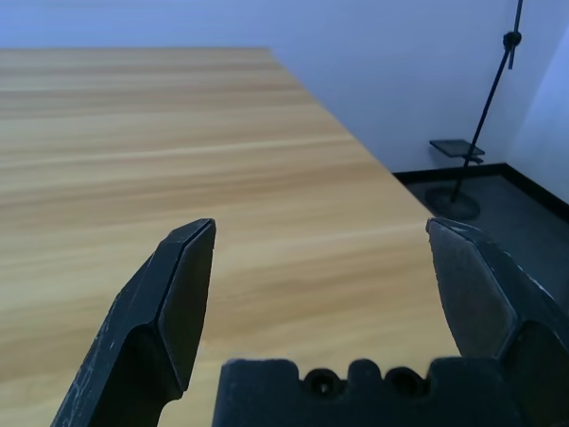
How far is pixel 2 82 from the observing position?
2.075 feet

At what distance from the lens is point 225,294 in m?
0.291

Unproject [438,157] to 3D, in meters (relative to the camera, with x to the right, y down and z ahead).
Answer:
(0.788, -0.291, 1.906)

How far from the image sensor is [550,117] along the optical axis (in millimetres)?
1855

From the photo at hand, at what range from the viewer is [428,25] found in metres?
1.473

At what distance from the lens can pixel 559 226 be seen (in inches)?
73.27

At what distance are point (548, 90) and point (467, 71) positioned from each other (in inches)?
20.72

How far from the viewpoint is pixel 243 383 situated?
2.34 inches

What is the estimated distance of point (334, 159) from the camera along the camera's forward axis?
1.625 ft

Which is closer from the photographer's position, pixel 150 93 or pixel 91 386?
pixel 91 386

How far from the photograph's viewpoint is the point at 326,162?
485 mm

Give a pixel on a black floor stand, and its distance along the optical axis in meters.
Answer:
[461, 146], 1.913 meters

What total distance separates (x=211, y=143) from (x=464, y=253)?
0.446 metres

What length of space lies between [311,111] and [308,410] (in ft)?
2.035

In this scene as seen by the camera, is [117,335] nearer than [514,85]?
Yes

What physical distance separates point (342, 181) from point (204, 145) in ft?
0.630

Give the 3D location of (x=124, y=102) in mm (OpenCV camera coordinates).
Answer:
(-261, -181, 599)
